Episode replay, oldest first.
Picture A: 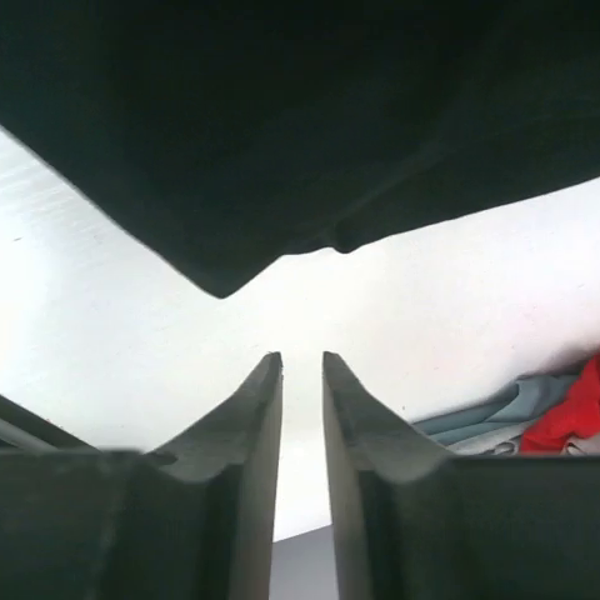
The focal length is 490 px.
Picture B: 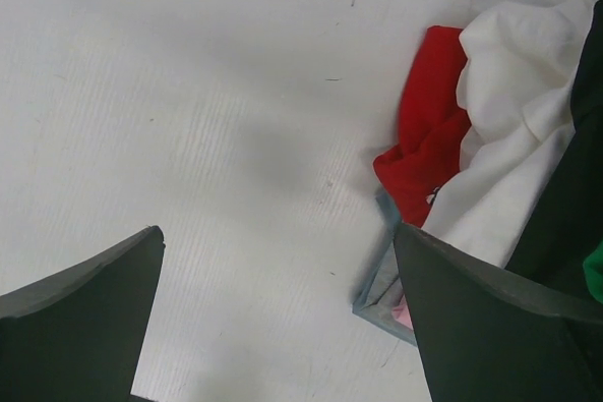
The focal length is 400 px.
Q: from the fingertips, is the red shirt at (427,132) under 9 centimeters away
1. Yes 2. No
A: 2
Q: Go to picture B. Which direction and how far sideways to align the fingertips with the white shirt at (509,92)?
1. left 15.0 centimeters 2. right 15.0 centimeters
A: 2
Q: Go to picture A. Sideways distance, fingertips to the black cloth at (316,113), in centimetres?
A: right 0.4 centimeters
